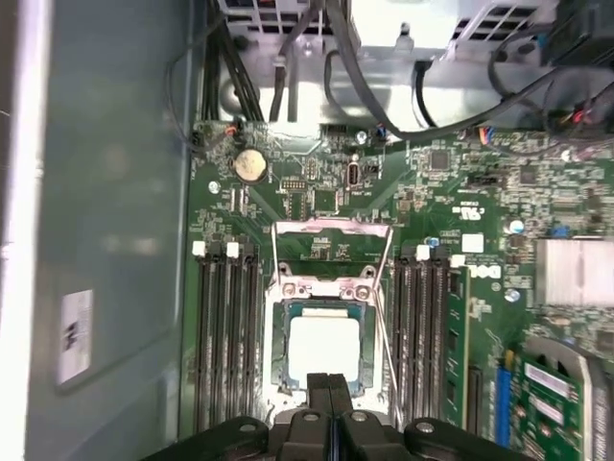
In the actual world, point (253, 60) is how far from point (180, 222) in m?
0.126 m
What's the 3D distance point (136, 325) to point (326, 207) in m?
0.129 m
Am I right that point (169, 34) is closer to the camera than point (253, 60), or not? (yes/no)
yes
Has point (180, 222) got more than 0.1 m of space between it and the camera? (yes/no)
yes
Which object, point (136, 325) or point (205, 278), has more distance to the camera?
point (205, 278)
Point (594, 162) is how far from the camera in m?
0.246 m
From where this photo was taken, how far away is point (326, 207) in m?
0.246 m
